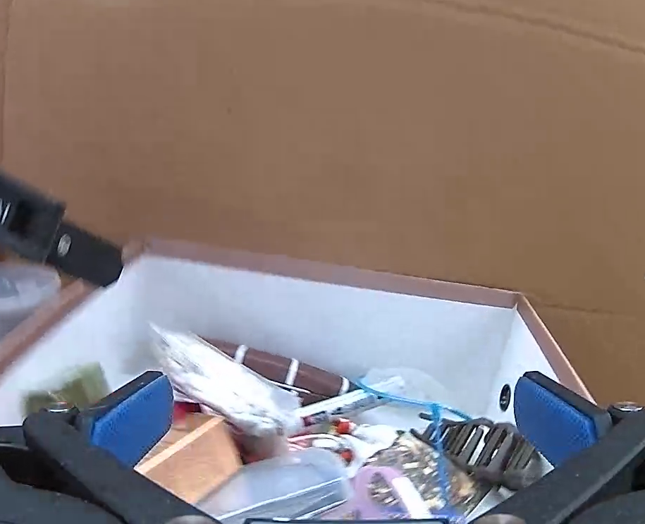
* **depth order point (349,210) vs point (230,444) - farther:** Point (349,210)
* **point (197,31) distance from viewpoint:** 34.9 centimetres
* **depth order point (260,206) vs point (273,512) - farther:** Point (260,206)
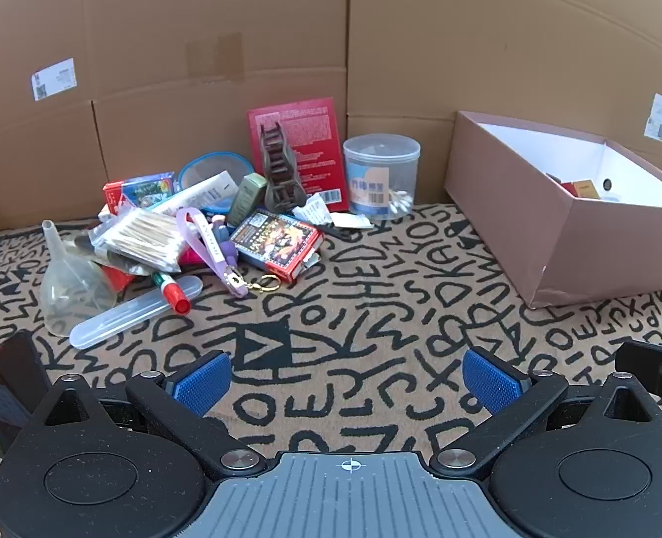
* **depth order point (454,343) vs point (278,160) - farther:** Point (278,160)
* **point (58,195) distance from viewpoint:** 43.5 centimetres
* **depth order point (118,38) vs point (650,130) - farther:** Point (650,130)
